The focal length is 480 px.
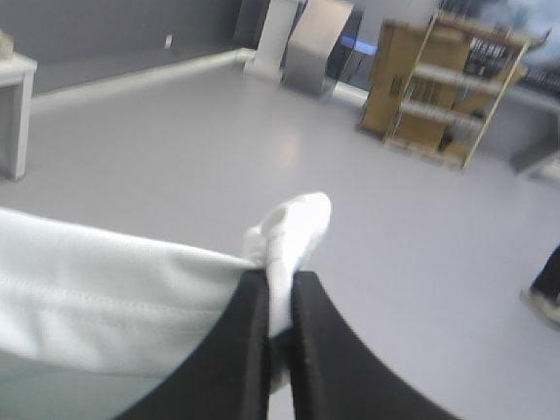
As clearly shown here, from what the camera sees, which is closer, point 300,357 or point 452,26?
point 300,357

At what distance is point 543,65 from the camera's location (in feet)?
15.18

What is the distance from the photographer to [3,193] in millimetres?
2239

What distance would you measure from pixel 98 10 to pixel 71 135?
1.21 m

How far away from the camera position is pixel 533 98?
454.6cm

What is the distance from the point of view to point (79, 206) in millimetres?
2301

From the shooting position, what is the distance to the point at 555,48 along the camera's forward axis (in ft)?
14.92

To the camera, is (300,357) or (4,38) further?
(4,38)

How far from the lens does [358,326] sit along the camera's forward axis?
2079 mm

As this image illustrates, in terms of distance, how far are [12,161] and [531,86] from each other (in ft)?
14.96

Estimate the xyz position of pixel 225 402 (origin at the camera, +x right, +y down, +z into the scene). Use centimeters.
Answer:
(-0.7, 2.6, 6.8)

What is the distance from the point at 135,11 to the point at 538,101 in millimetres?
3724

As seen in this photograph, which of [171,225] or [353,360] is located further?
[171,225]

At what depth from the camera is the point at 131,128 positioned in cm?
321.1

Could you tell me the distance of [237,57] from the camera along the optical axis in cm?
566.5

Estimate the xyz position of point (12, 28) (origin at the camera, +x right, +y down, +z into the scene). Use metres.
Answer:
(-1.648, -1.114, 2.898)

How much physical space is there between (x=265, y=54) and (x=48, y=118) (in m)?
2.84

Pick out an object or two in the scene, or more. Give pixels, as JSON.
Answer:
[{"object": "hem", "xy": [88, 304]}]
